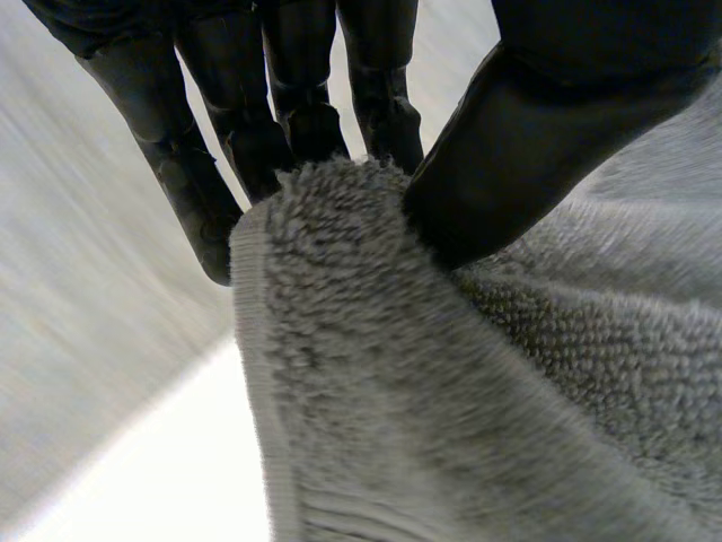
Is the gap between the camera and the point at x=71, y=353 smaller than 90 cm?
yep
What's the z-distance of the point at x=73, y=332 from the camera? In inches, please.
18.8 in
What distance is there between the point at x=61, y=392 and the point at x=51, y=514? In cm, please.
12.0 cm
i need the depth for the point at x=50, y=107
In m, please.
0.462 m
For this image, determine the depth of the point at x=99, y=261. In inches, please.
19.4 in
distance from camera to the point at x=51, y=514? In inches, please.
17.6 in
